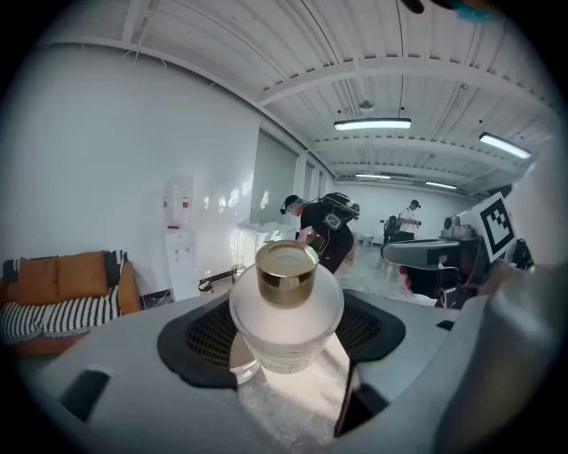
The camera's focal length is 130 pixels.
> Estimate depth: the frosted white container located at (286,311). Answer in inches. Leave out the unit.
2.3
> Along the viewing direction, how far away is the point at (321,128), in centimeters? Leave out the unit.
247.1
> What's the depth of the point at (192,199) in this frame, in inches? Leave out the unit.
54.3
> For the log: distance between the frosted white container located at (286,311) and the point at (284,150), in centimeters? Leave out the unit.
331.5
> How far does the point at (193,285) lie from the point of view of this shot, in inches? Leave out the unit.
48.1
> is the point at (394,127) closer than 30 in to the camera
No.
